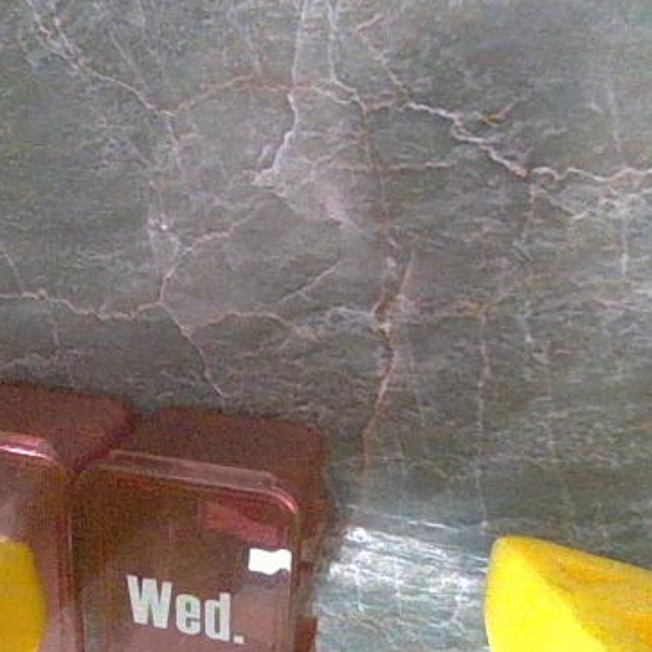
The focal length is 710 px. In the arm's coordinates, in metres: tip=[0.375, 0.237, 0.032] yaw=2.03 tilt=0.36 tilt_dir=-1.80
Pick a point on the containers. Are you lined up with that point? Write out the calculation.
Containers: at (188, 591)
Going straight down, the gripper lands at: (260, 570)
Gap right in the picture ≈ -0.006 m
Gap up in the picture ≈ 0.002 m
Picture right, in the arm's axes = (cos(yaw), sin(yaw)) = (cos(2.03), sin(2.03)) = (-0.443, 0.896)
Picture up, in the arm's axes = (-sin(yaw), cos(yaw)) = (-0.896, -0.443)
Move = gap right * picture right + gap up * picture up = -0.006 * (-0.443, 0.896) + 0.002 * (-0.896, -0.443) = (0.001, -0.006) m
New position = tip + move = (0.375, 0.237) + (0.001, -0.006) = (0.376, 0.231) m
Distance to move = sqrt(0.001^2 + (-0.006)^2) = 0.006 m
Lined up (within 0.02 m)? 0.006 < 0.02, so yes
